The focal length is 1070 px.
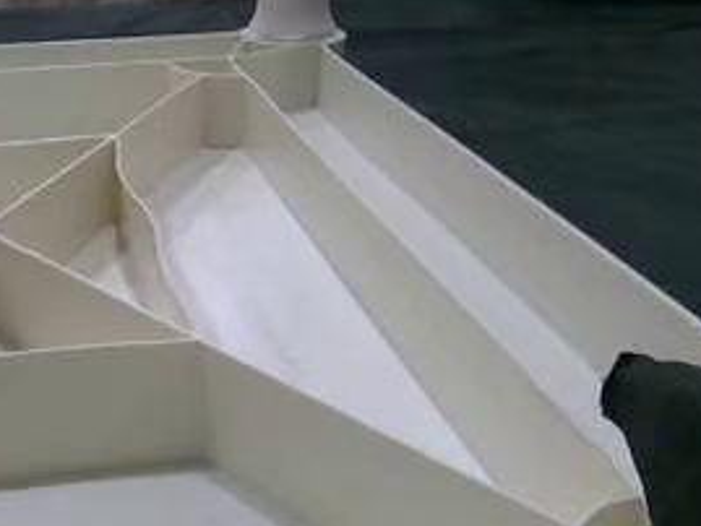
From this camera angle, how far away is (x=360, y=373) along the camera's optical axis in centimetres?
30.4

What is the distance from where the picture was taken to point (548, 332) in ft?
1.034

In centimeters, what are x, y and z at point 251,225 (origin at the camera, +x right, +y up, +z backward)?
(-3.8, 1.4, -40.2)

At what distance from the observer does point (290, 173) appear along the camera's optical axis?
1.402ft

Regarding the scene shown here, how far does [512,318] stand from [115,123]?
245 millimetres

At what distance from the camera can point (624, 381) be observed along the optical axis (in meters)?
0.108

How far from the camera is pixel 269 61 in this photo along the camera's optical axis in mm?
529

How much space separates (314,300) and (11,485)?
0.431 ft

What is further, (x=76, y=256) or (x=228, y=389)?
(x=76, y=256)

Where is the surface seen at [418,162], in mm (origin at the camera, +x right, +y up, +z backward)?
(25, 38, -421)

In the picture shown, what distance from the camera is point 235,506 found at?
24.0cm

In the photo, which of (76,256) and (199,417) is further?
(76,256)

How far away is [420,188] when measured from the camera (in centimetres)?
41.6

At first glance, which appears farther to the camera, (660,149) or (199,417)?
(660,149)

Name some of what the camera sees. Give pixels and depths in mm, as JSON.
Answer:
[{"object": "ribbed underside", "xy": [142, 376], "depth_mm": 241}]

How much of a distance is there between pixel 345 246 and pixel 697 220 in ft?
0.503

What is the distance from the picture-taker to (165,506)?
0.238 metres

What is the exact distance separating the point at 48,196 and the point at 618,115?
0.327 m
